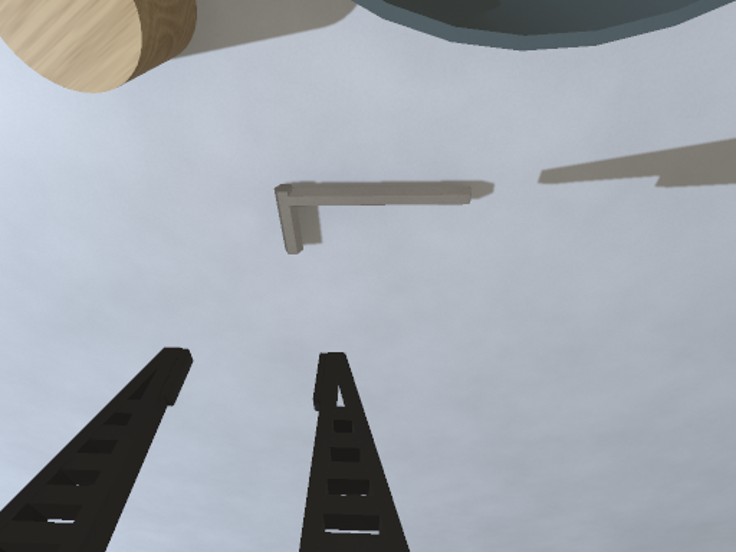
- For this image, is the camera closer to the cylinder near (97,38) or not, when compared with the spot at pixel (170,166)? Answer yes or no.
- Yes
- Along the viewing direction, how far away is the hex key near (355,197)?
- 0.157 metres
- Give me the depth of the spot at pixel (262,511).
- 0.347 metres
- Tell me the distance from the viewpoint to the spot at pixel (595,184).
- 0.157 metres
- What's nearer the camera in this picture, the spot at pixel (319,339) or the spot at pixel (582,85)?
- The spot at pixel (582,85)
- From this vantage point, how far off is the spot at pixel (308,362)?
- 0.227 metres
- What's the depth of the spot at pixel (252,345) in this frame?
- 0.220 metres
